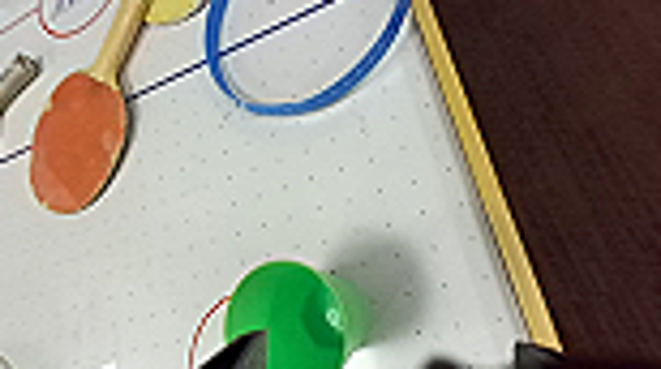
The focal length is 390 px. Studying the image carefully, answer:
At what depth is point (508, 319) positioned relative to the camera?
0.240 meters

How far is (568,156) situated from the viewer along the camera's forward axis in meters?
0.933

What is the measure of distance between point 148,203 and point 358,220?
218 millimetres

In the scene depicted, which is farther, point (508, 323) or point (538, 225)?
point (538, 225)

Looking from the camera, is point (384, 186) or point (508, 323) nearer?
point (508, 323)

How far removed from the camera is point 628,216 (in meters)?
0.862

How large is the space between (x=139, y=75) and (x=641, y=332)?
103.9cm

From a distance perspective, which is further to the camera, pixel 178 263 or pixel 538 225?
pixel 538 225

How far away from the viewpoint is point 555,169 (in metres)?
0.939

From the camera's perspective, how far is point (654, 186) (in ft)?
2.801

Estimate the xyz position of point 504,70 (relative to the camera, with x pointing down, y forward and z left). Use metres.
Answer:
(-0.305, 1.033, -0.464)

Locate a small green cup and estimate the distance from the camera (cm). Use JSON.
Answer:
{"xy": [294, 315], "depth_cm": 28.8}

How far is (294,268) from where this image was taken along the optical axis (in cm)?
23.6

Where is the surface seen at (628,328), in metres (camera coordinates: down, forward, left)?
(0.305, 0.824, -0.632)

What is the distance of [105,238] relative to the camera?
1.295 feet

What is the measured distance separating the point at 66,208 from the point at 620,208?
1041 mm

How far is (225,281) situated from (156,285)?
3.07 inches

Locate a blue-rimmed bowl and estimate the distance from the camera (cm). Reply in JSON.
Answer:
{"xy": [306, 45], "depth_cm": 34.2}

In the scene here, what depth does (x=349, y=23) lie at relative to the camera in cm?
32.8
